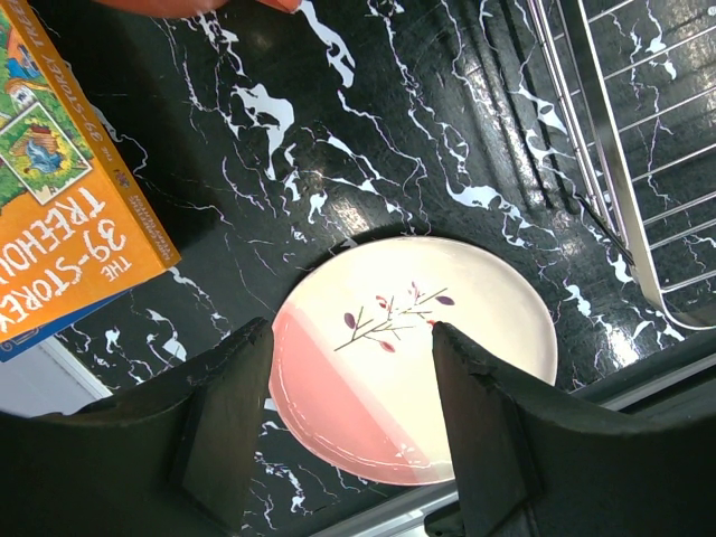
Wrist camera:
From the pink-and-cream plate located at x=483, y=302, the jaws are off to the left as seen in the photo.
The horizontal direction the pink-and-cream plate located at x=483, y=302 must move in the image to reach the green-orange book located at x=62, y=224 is left.
